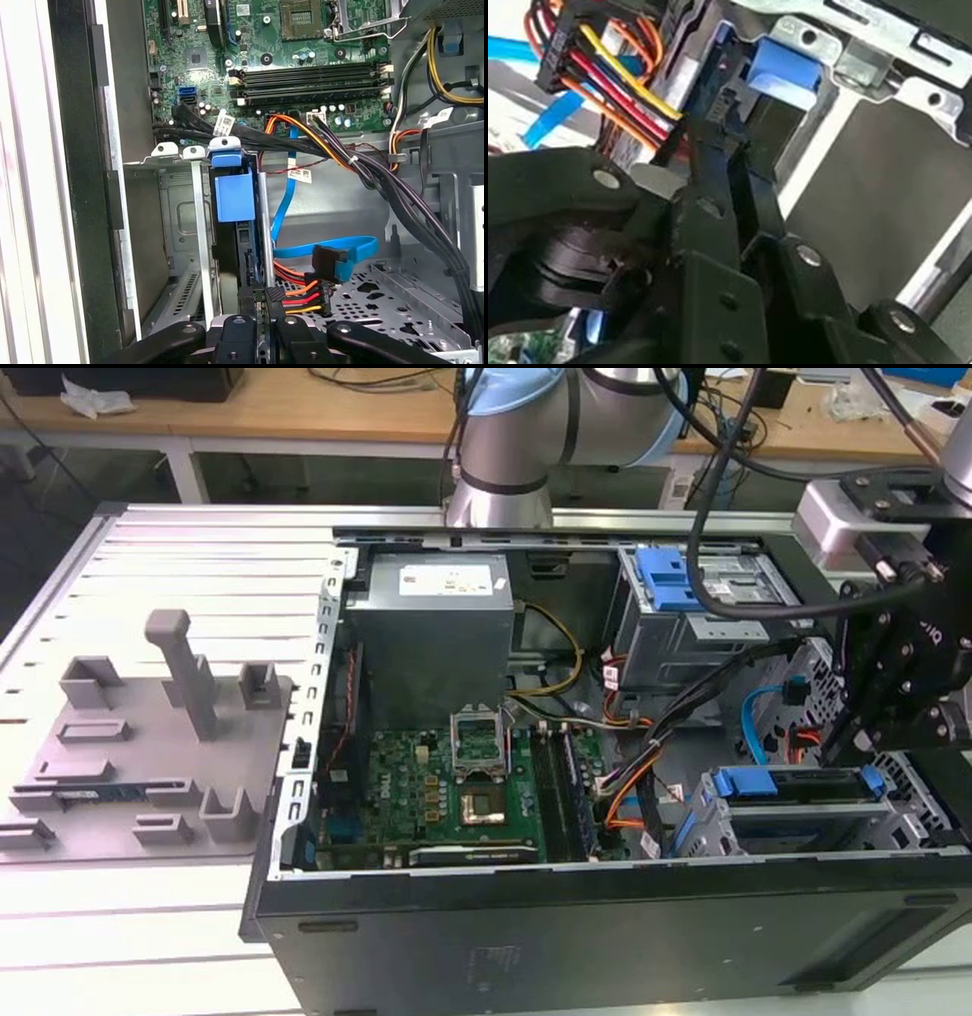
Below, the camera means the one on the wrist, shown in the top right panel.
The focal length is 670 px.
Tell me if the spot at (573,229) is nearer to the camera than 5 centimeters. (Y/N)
N
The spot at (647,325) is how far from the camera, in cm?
9.0 centimeters
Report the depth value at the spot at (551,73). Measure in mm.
167 millimeters
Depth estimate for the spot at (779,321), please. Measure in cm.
11.2 centimeters
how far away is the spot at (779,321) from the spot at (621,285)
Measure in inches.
1.1 inches
